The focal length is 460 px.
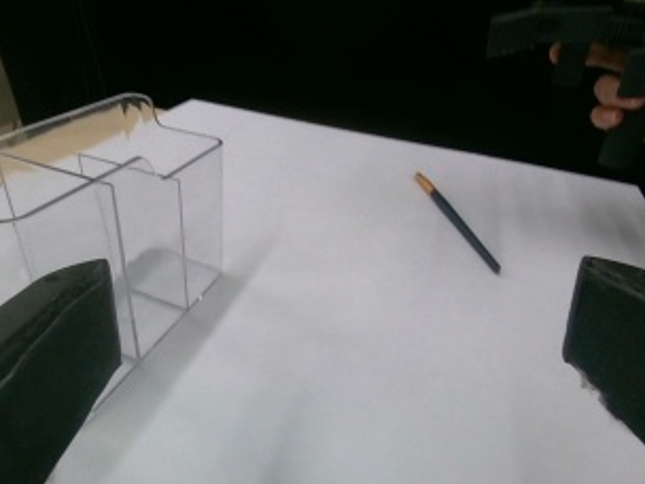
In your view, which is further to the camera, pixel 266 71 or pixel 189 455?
pixel 266 71

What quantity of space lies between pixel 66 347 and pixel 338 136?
456 mm

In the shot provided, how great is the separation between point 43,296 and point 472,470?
0.182m

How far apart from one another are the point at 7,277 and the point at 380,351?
0.561ft

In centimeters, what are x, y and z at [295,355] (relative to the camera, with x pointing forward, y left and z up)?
(23.2, 1.4, -5.7)

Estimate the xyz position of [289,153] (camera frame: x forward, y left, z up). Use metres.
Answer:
(0.448, 0.033, 0.086)

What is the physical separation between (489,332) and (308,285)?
106 millimetres

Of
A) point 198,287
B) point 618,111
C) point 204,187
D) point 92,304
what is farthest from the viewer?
point 618,111

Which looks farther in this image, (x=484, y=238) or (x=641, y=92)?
(x=484, y=238)

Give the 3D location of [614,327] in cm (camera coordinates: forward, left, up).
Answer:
(7.8, -4.8, -1.4)

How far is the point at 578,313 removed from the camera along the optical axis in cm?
8.6

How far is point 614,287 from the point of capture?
0.078m

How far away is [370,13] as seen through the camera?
0.751 m

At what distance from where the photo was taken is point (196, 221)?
229mm

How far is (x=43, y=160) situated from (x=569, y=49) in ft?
1.075

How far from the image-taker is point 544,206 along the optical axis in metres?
0.408

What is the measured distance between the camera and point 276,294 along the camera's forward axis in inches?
10.67

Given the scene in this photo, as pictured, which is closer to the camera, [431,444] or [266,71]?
[431,444]

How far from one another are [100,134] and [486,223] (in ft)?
0.930

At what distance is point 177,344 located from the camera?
228 mm

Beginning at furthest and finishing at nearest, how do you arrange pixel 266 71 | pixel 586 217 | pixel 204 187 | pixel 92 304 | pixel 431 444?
pixel 266 71 > pixel 586 217 > pixel 204 187 > pixel 431 444 > pixel 92 304

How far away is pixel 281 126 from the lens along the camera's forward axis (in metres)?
0.514

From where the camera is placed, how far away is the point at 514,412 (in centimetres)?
21.8
